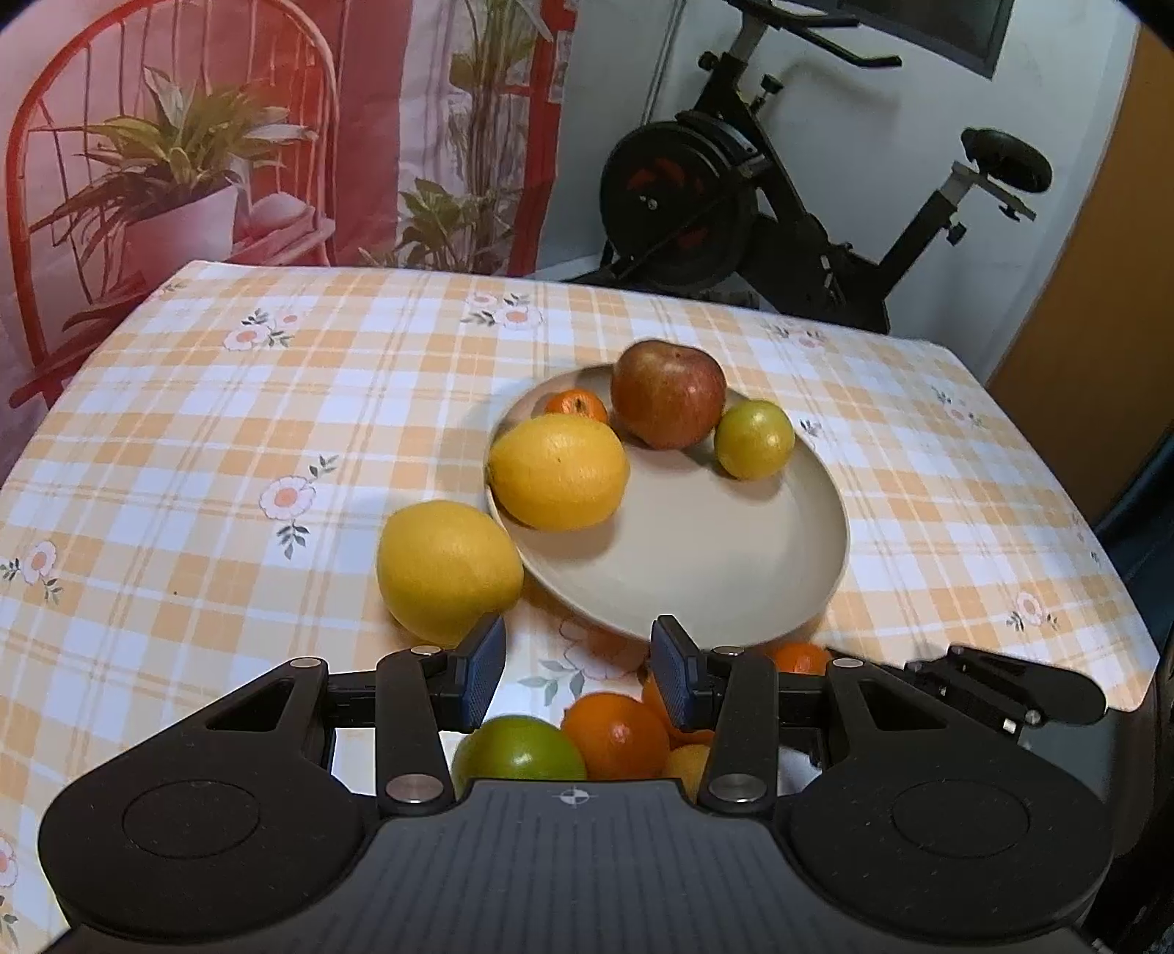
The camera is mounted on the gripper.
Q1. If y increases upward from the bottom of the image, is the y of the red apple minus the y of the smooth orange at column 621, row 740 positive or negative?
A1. positive

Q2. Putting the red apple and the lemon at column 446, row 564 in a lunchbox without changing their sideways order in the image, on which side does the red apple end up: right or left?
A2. right

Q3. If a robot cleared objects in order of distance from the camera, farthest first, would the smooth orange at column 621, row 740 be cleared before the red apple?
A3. no

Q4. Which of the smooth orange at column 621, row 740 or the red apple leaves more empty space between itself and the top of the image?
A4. the smooth orange

